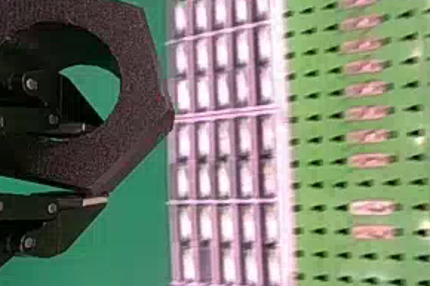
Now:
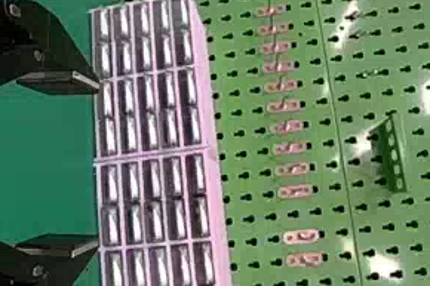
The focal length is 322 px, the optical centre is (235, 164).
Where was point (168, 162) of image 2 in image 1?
[237, 122]
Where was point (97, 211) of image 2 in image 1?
[166, 166]
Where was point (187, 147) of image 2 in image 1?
[258, 107]
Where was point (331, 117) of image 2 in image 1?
[419, 80]
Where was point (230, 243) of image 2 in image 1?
[296, 208]
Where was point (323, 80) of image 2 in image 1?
[413, 37]
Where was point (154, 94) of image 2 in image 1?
[227, 53]
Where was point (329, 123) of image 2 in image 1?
[416, 87]
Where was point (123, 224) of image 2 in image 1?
[193, 180]
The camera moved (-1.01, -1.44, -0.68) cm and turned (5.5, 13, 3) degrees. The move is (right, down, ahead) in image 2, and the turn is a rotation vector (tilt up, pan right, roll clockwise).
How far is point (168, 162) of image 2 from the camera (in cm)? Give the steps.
In image 1: (237, 122)
Lens distortion: small
With the camera's turn undone = (237, 122) rotated by (-5.5, -13, -3) degrees = (162, 154)
Disparity in y = 154 - 162 = -8 px, too small to triangulate
Estimated depth ~ 60.5 cm
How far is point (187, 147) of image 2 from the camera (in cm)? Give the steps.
In image 1: (258, 107)
Lens distortion: small
With the camera's turn undone = (258, 107) rotated by (-5.5, -13, -3) degrees = (182, 139)
Disparity in y = 139 - 147 = -8 px, too small to triangulate
Estimated depth ~ 59.9 cm
